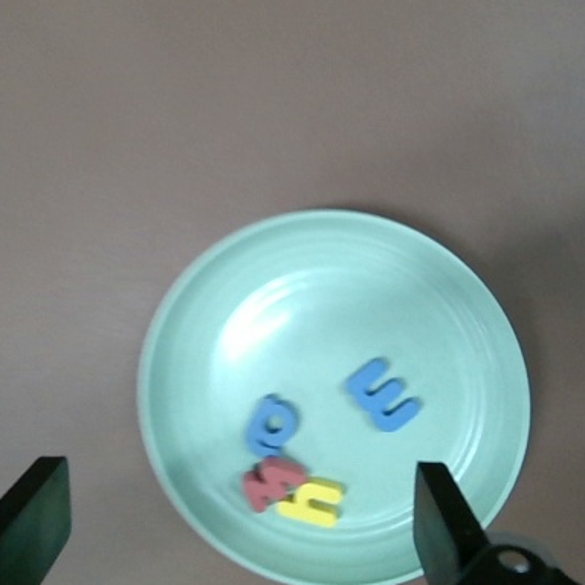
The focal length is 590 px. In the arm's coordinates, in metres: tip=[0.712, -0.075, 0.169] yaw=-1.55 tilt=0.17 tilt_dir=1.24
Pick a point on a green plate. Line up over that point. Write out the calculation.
Green plate: pixel (323, 292)
Going straight down, the gripper lands at: (310, 371)
Gap right in the image ≈ 0.008 m
Gap up in the image ≈ 0.044 m
Image right, in the arm's axes = (cos(yaw), sin(yaw)) = (cos(-1.55), sin(-1.55)) = (0.021, -1.000)
Image up, in the arm's axes = (-sin(yaw), cos(yaw)) = (1.000, 0.021)
Move = gap right × image right + gap up × image up = 0.008 × (0.021, -1.000) + 0.044 × (1.000, 0.021) = (0.044, -0.007) m
Goal = tip + move = (0.712, -0.075) + (0.044, -0.007) = (0.756, -0.082) m
Distance to move = √(0.044² + (-0.007)²) = 0.045 m
Lined up before moving (within 0.02 m)? 0.045 ≥ 0.02, so no
